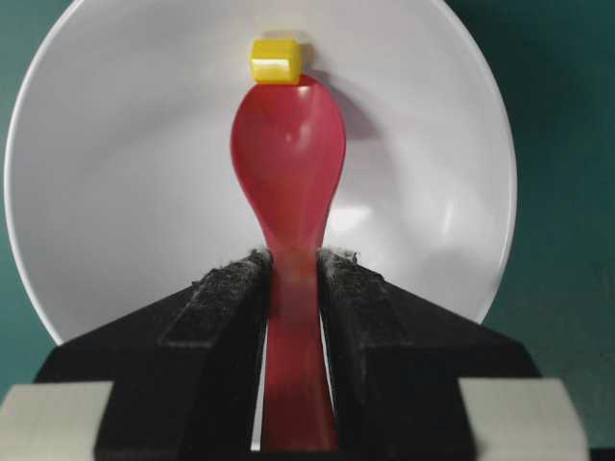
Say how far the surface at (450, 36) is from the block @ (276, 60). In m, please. 0.06
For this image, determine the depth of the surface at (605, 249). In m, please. 0.23
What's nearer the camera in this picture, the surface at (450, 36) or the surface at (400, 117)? surface at (450, 36)
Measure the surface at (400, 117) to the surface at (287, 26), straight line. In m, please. 0.05
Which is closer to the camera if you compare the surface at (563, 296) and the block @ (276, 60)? block @ (276, 60)
